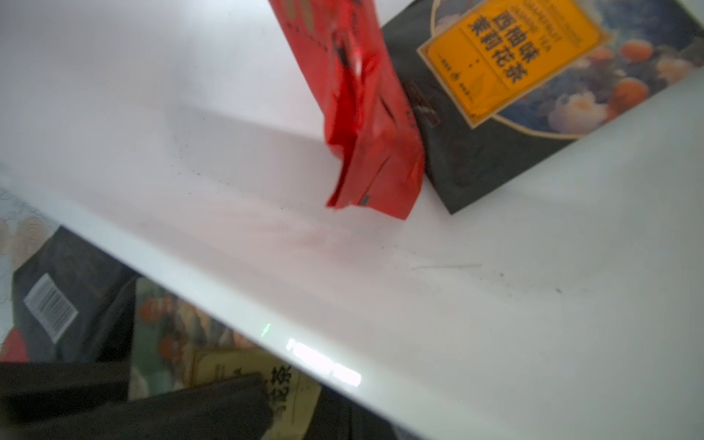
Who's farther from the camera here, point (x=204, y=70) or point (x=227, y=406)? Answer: Point (x=204, y=70)
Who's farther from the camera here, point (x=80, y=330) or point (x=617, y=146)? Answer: Point (x=80, y=330)
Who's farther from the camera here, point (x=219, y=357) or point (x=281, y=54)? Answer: Point (x=281, y=54)
